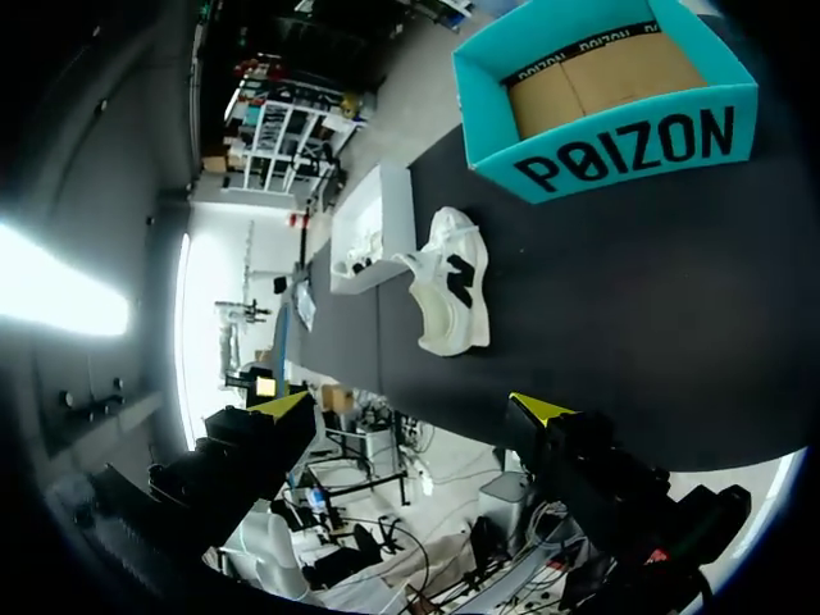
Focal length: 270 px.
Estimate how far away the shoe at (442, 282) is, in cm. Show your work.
Real size ≈ 14.4 cm
Edges: (410, 292), (485, 271)
Size in pixels = √((485 − 410)² + (292 − 271)²) = 78 px
Depth = focal length × real size / size in pixels = 270 × 14.4 / 78 = 49.8 cm
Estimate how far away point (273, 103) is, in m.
2.261
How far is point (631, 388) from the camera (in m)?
0.262
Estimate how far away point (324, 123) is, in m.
2.917
